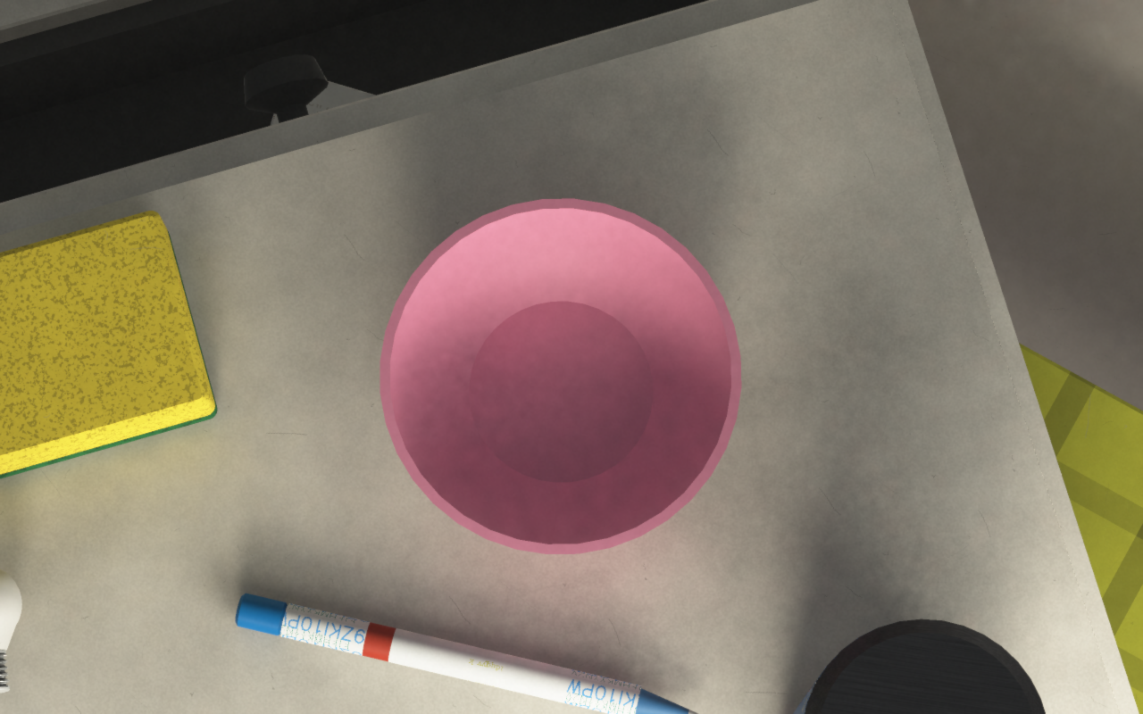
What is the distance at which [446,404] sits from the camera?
1.057 metres

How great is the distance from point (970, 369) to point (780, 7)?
12.9 cm

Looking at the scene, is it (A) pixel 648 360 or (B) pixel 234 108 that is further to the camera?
(B) pixel 234 108

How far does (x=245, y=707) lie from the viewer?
1.049 metres

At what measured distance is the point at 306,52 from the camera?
4.160ft

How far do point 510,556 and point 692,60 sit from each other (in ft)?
0.539

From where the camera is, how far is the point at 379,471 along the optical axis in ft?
3.485

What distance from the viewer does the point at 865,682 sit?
928mm

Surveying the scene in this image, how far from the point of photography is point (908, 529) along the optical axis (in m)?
1.058

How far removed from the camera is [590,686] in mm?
1040

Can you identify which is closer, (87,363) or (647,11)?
(87,363)

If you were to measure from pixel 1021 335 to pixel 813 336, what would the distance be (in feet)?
3.917

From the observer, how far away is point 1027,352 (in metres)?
1.528

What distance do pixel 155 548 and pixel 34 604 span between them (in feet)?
0.131

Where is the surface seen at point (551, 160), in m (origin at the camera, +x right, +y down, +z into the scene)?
(-0.006, -0.061, 1.080)

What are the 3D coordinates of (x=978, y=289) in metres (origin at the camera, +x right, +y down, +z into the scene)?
(0.124, -0.021, 1.072)

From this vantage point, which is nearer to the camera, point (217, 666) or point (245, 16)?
point (217, 666)
